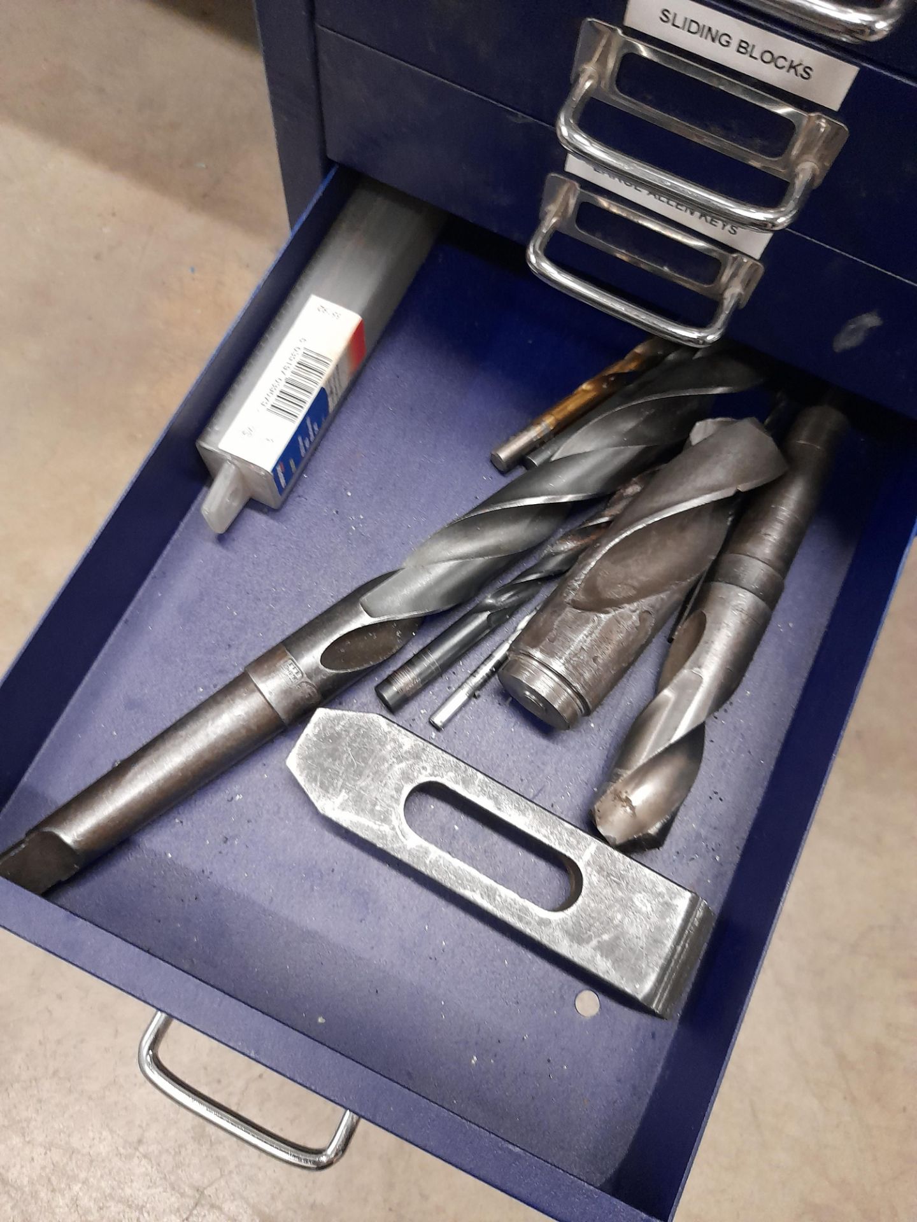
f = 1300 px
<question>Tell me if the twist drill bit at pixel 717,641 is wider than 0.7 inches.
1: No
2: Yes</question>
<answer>2</answer>
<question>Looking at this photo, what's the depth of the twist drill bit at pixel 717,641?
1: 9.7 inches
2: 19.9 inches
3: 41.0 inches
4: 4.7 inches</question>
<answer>2</answer>
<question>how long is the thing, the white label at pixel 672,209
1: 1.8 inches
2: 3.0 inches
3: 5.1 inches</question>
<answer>2</answer>
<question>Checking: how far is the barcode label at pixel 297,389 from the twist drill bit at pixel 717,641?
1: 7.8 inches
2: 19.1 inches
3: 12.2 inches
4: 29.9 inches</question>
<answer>1</answer>
